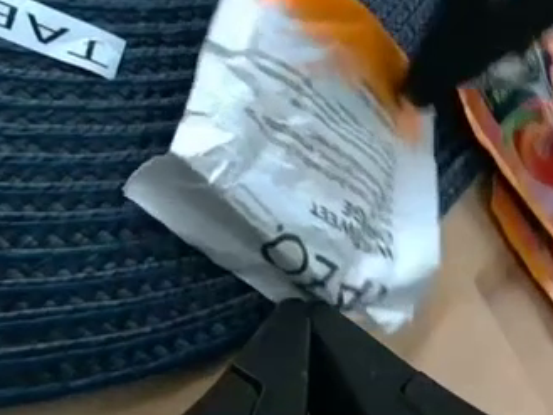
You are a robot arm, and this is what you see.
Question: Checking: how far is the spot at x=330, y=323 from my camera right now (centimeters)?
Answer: Close to 9.2 cm.

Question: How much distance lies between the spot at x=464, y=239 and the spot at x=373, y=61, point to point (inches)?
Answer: That's roughly 2.2 in.

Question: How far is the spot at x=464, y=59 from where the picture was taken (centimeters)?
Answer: Its depth is about 12.1 cm.

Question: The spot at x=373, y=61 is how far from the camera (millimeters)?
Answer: Its depth is about 124 mm.

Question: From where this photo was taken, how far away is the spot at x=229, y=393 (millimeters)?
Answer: Somewhere near 66 mm.

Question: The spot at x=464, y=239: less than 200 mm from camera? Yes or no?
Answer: yes

